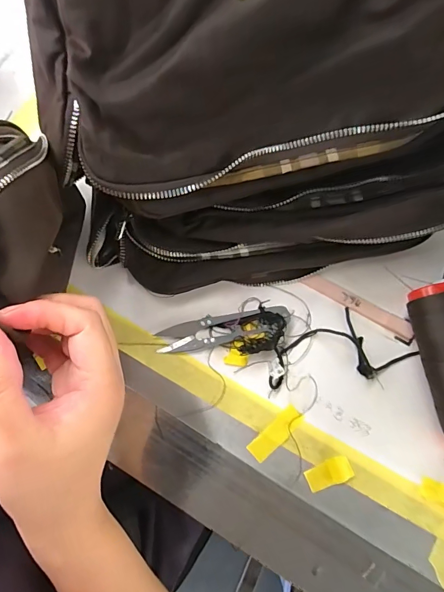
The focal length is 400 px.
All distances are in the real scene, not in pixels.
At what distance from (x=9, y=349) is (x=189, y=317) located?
163 millimetres

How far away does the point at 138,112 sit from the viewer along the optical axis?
8.75 inches

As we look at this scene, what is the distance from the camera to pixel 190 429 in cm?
29.2

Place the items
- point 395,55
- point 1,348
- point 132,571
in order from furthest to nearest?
point 395,55, point 132,571, point 1,348

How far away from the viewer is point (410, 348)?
32.1 cm

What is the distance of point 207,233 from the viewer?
0.289 metres

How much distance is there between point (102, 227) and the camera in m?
0.305

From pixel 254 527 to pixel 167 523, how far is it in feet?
0.593

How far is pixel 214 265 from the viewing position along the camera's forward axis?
0.986ft

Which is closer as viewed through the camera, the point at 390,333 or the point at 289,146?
the point at 289,146

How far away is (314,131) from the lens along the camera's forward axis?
0.843 ft

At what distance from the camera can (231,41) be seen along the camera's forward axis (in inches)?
8.80

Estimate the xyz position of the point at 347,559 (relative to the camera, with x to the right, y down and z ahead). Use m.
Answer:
(0.084, 0.182, 0.275)

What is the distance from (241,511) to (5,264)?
0.229 meters

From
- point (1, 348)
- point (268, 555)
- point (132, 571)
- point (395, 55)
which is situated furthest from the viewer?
point (268, 555)

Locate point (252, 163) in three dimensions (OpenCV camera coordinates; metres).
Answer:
(0.017, -0.082, 0.254)

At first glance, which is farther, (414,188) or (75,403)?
(414,188)

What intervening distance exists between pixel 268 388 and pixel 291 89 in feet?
0.659

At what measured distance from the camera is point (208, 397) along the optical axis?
299mm

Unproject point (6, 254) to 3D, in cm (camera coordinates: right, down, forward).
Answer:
(-10.7, -2.0, 18.6)

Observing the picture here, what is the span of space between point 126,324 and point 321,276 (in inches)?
6.39

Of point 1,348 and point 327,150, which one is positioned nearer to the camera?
point 1,348

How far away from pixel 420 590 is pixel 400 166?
28.5 centimetres
